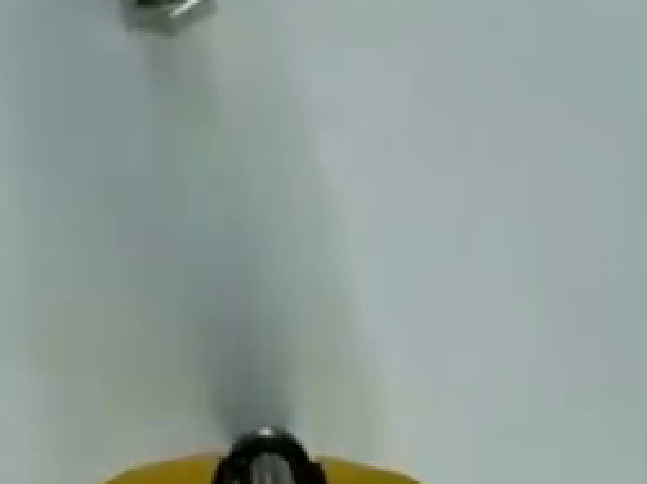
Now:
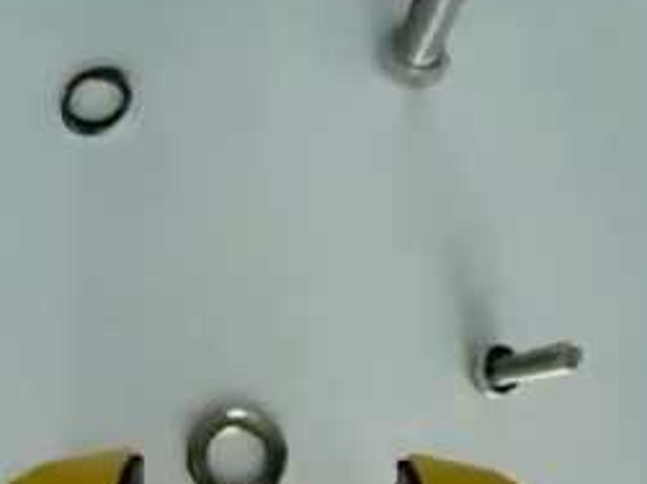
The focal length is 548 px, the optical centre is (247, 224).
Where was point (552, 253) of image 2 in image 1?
[388, 262]
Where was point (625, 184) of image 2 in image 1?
[523, 139]
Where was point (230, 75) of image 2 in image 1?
out of view
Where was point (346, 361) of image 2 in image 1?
[55, 438]
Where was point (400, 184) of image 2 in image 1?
[134, 178]
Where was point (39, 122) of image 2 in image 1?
out of view
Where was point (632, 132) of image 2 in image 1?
[538, 60]
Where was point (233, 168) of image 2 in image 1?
out of view
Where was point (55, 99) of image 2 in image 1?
out of view
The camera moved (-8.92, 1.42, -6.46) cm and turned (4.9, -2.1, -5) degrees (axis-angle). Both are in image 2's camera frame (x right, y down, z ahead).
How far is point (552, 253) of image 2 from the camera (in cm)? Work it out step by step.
Match in image 1: (388, 262)
Lens distortion: too large to triangulate
Depth: about 21.1 cm
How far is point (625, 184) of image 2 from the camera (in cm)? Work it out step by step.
Match in image 1: (523, 139)
Lens distortion: too large to triangulate
Depth: about 22.4 cm
